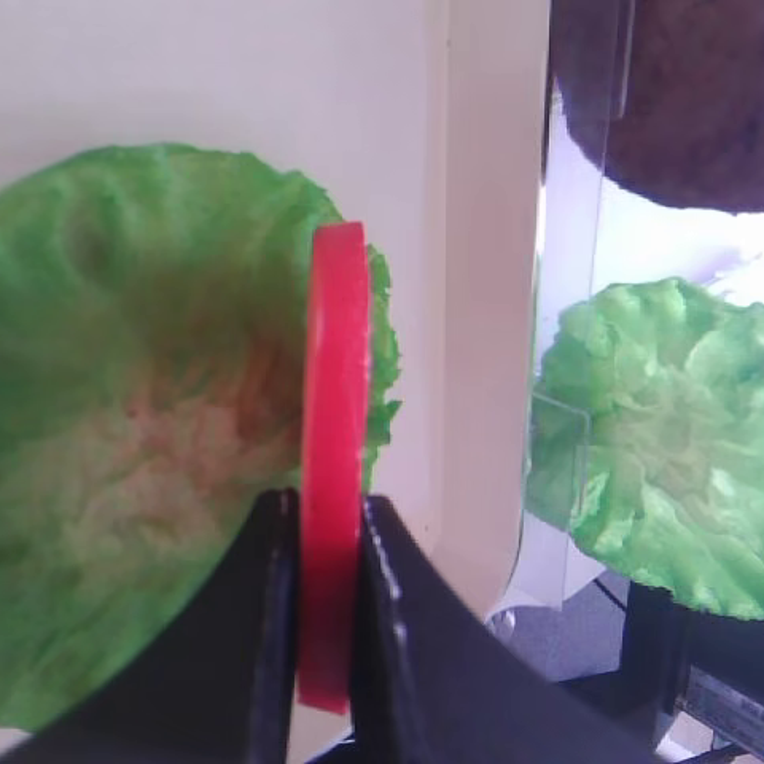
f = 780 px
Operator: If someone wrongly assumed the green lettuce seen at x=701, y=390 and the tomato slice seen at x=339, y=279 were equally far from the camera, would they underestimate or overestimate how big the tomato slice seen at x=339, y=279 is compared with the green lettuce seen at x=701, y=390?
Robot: Overestimate
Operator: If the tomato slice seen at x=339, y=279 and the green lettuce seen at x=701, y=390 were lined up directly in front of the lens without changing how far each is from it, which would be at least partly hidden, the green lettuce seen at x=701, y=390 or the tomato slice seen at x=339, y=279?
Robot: The green lettuce
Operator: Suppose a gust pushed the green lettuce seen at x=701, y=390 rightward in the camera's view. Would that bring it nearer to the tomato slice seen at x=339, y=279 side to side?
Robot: No
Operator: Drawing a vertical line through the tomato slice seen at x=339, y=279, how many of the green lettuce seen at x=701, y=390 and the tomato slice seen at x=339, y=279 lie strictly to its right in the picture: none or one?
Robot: One
